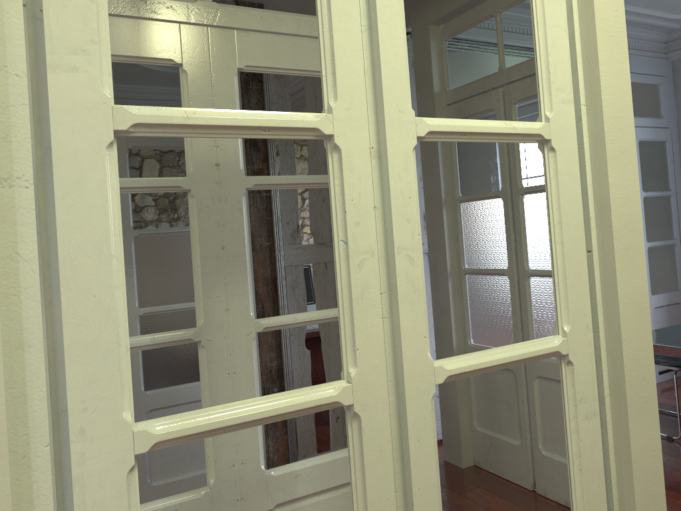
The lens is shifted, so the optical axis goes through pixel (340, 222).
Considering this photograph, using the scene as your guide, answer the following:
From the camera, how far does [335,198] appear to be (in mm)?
966

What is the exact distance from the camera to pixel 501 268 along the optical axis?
327 centimetres

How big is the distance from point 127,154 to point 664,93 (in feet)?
15.1

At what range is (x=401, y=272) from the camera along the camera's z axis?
1.01 meters

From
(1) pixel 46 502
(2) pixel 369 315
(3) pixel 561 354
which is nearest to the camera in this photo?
(1) pixel 46 502

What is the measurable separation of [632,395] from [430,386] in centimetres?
49

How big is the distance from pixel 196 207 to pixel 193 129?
2.89ft

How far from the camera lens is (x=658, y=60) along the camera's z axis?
17.1 feet

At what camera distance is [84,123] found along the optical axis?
2.55 feet

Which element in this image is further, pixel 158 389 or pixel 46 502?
pixel 158 389

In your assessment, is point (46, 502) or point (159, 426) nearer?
point (46, 502)

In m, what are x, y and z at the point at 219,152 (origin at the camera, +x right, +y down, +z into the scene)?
(-0.36, -0.21, 1.75)

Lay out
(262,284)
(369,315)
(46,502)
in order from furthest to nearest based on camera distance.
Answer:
(262,284) → (369,315) → (46,502)

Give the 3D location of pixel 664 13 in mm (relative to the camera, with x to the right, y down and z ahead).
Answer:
(2549, -1645, 4639)

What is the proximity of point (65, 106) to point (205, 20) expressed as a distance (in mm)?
1068

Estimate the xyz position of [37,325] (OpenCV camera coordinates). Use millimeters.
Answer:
(-381, 130, 740)

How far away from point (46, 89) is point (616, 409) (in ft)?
3.97

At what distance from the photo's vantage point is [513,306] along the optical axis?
3187mm

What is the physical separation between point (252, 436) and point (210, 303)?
1.37 ft

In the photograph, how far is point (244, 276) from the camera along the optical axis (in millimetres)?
1765

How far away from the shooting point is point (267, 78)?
11.4 ft

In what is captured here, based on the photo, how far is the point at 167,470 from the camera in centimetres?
310

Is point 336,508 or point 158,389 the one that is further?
point 158,389
